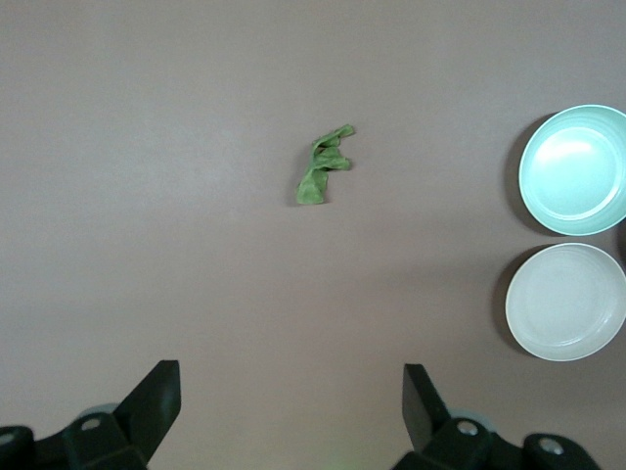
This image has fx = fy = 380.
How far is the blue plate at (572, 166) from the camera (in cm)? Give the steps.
Physical size ≈ 19.4 cm
Edge pixels: (572, 108), (572, 234)
Size in pixels = 234 - 108 = 126 px
Depth = focal length * physical size / size in pixels = 380 * 19.4 / 126 = 58.5 cm
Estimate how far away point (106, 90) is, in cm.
58.8
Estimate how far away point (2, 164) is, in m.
0.61
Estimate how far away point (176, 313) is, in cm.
64.0
